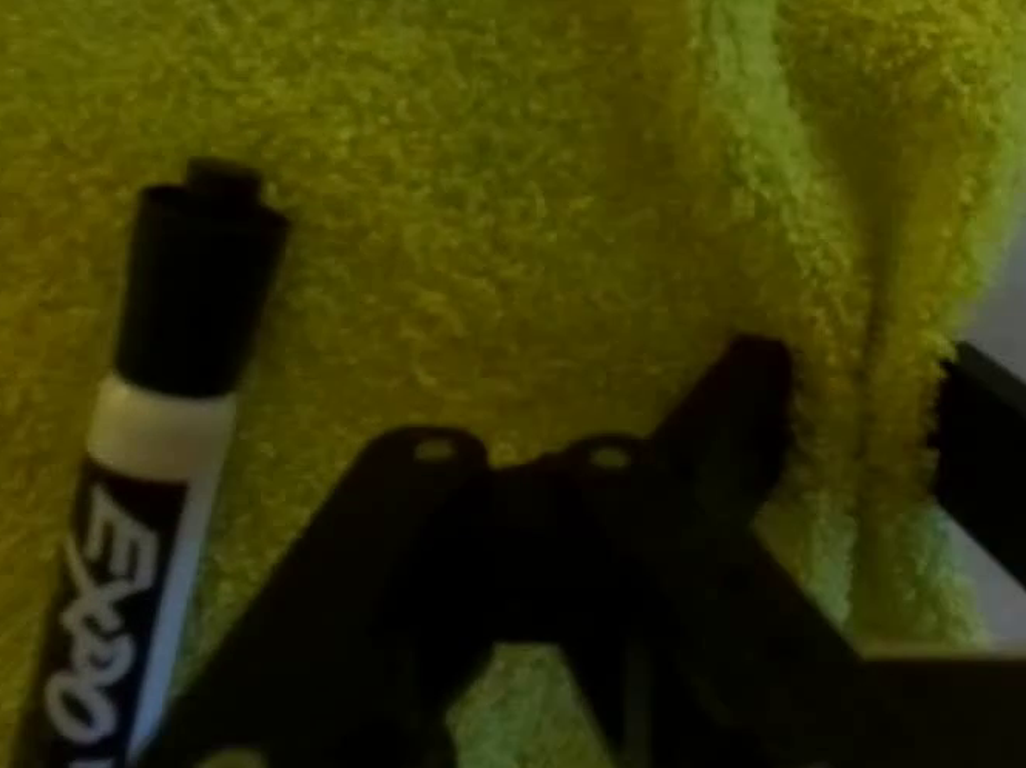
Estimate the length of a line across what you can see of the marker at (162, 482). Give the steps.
Real size ≈ 1.7 cm
Edge pixels: (82, 465), (213, 494)
Size in pixels = √((213 - 82)² + (494 - 465)²) = 134 px
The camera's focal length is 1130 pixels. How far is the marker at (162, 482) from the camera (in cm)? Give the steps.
Distance from the camera = focal length · real size / size in pixels = 1130 · 1.7 / 134 = 14.3 cm
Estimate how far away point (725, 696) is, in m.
0.08
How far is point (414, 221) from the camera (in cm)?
15.3
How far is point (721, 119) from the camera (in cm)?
14.7
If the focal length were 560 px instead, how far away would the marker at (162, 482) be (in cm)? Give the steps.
Distance from the camera = focal length · real size / size in pixels = 560 · 1.7 / 134 = 7.1 cm
